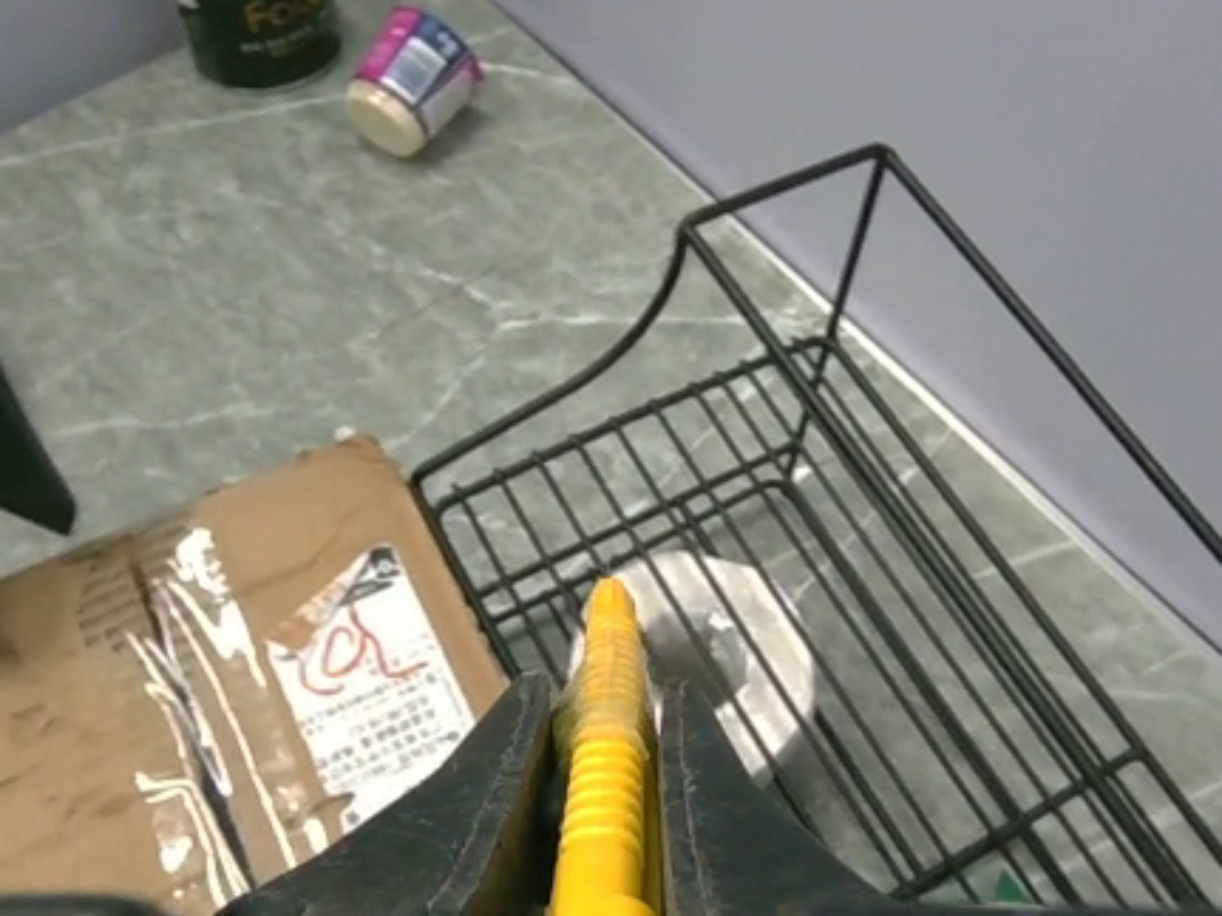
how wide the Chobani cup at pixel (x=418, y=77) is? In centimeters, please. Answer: roughly 6.2 centimetres
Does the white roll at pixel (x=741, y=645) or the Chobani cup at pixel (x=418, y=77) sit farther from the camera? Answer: the Chobani cup
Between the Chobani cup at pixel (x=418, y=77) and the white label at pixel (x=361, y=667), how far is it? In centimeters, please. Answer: roughly 45.0 centimetres
